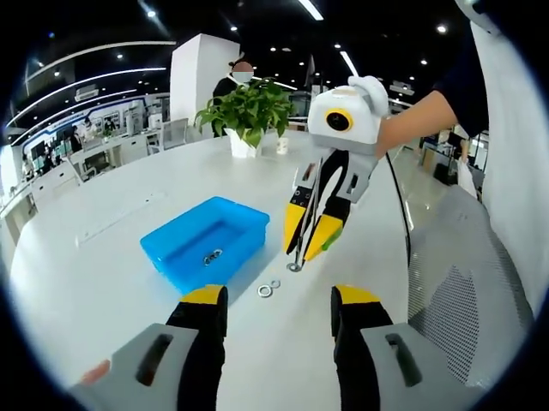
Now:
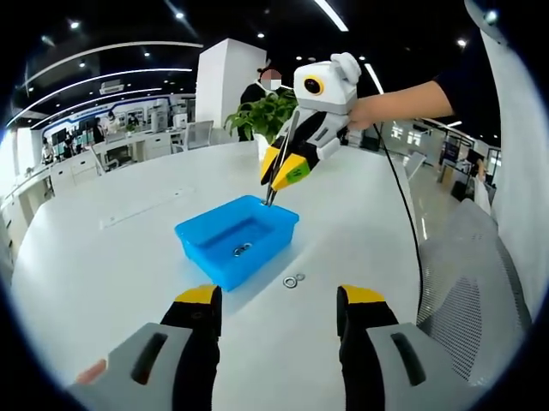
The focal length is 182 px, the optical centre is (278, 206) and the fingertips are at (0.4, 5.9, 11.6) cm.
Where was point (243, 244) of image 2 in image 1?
[213, 251]
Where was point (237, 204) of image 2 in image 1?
[204, 207]
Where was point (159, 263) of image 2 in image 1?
[131, 278]
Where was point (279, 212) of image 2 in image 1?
[249, 213]
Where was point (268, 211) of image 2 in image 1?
[238, 212]
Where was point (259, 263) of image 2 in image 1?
[231, 271]
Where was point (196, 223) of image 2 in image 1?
[161, 234]
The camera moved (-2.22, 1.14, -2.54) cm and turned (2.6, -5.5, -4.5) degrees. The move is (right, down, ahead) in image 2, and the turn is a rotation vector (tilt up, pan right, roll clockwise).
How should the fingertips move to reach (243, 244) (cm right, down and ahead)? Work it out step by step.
Same point in image 1: (213, 251)
Lens distortion: too large to triangulate
Depth by eye: about 29.9 cm
Right of the camera: about -5.9 cm
Down from the camera: about 6.4 cm
Offset = (right, down, depth) - fingertips = (-5.9, 6.4, 29.9) - (0.4, 5.9, 11.6) = (-6.3, 0.5, 18.3) cm
Between the fingers? no
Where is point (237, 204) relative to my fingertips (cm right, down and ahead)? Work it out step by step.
Same point in image 1: (204, 207)
Lens distortion: too large to triangulate
Depth by eye: about 33.5 cm
Right of the camera: about -7.7 cm
Down from the camera: about -0.4 cm
Offset = (right, down, depth) - fingertips = (-7.7, -0.4, 33.5) - (0.4, 5.9, 11.6) = (-8.1, -6.3, 21.9) cm
Between the fingers? no
